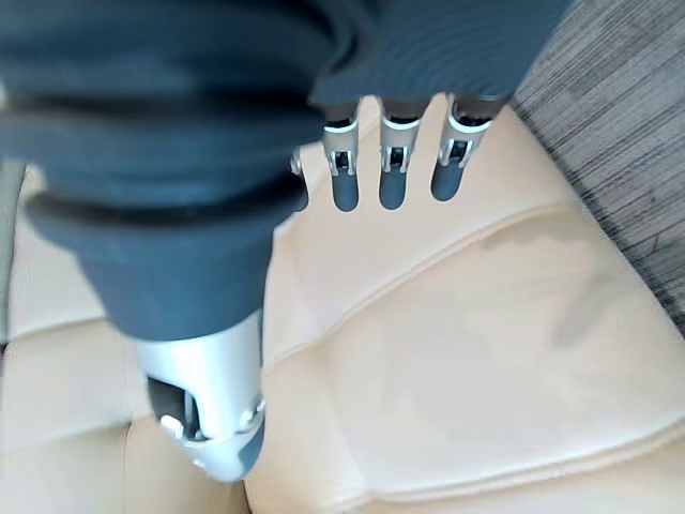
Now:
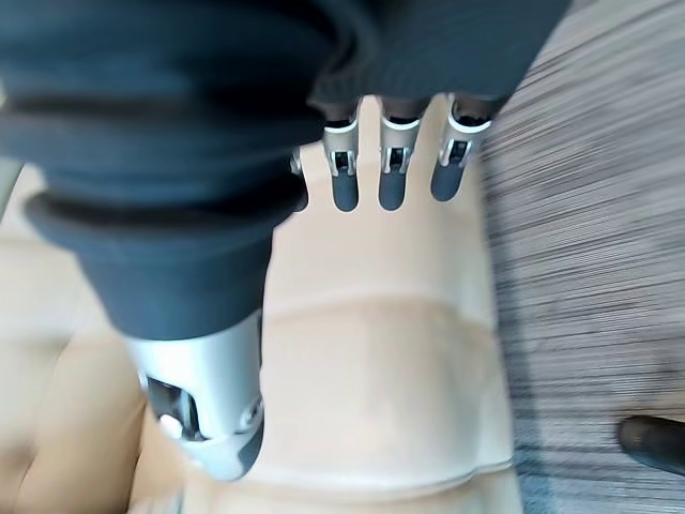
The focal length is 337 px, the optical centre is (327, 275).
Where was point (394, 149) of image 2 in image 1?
on the gripper
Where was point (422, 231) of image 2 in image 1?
[517, 141]
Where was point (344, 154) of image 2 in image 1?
on the gripper
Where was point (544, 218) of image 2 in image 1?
[600, 110]
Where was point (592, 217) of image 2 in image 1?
[655, 88]
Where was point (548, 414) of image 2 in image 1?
out of view
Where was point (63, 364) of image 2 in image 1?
[135, 445]
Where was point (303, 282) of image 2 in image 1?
[392, 251]
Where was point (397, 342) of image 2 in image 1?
[557, 272]
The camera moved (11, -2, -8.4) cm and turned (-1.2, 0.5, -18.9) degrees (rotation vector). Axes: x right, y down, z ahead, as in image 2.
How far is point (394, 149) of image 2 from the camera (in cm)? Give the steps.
In image 1: it moves with the camera, so can't triangulate
Estimated depth ≈ 14.1 cm
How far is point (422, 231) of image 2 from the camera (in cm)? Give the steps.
In image 1: (517, 141)
Lens distortion: small
Without the rotation = (517, 141) rotated by (1.2, -0.5, 18.9) degrees = (549, 202)
Disparity in x = 549 - 422 = 127 px
Pixels from centre = 549 - 327 = 222 px
Depth = (focal length * move right - pixels from centre * move ahead) / disparity = (337 * 11 - 222 * (-8.4)) / 127 = (3707 - (-1864.8)) / 127 = 5571.8 / 127 = 43.9 cm
